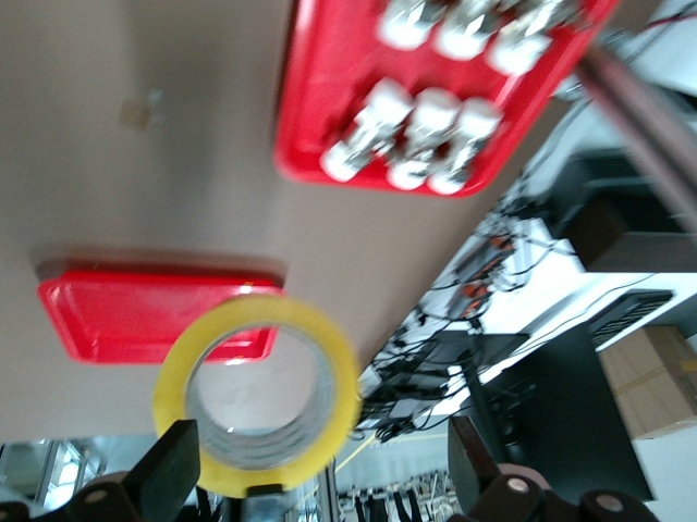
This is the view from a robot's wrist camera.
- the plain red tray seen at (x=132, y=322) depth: 68.6 cm
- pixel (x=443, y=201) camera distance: 58.6 cm
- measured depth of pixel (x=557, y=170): 57.3 cm
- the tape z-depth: 31.4 cm
